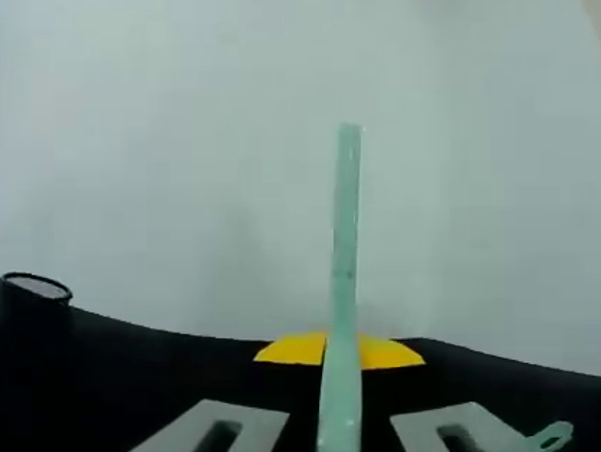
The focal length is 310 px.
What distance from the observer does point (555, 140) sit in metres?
0.436

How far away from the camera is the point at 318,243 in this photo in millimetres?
627

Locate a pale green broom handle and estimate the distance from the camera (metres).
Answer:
(342,314), 0.100 metres

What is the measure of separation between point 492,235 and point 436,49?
0.612m

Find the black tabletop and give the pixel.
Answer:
[43, 385]

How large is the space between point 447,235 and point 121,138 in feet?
2.542

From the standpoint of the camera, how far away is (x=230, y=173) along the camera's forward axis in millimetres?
561

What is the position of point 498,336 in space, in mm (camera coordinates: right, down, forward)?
(411, 252, 522)

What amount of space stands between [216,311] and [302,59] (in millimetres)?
562

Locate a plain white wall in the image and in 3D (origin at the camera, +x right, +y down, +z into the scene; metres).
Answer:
(189, 82), at (-0.230, -0.273, 0.526)

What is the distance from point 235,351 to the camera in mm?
479

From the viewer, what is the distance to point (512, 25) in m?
0.512

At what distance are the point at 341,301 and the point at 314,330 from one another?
553mm

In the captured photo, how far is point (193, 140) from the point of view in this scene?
1.753ft

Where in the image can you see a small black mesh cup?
[36,290]

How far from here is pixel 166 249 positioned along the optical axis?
1.697 feet

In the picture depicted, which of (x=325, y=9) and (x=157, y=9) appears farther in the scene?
(x=325, y=9)

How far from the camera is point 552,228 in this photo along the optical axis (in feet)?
1.440

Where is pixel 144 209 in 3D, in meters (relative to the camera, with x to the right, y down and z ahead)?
(-0.286, -0.023, 0.502)

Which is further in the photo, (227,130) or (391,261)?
(391,261)

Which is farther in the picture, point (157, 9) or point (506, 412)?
point (157, 9)
